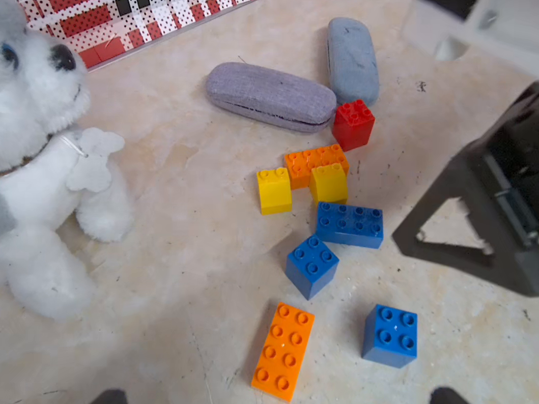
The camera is 29.8cm above the table.
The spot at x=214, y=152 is 0.0cm above the table.
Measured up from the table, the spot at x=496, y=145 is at 19.2cm.
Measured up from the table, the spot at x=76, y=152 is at 9.8cm.
